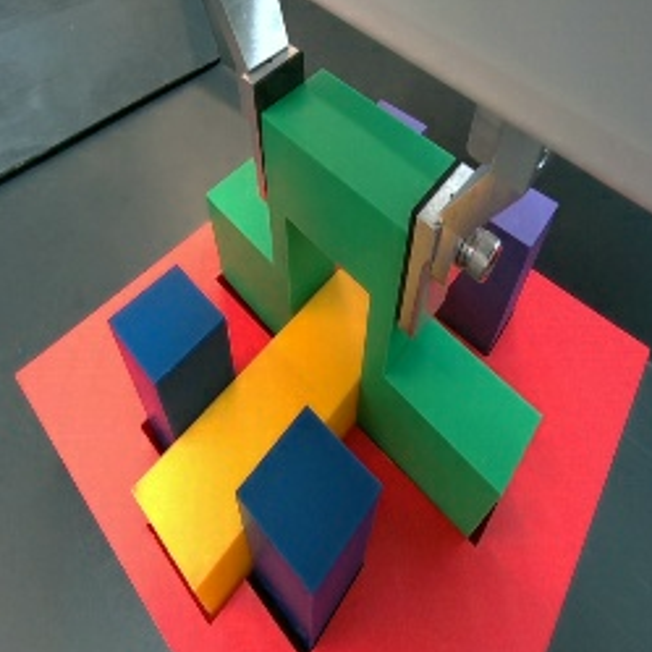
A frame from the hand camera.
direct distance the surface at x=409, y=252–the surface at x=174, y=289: 8.8 cm.
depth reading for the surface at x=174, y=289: 15.1 cm.
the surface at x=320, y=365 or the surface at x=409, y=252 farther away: The surface at x=320, y=365.
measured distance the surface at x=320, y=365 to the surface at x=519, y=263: 9.2 cm.
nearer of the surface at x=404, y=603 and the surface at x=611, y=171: The surface at x=611, y=171.
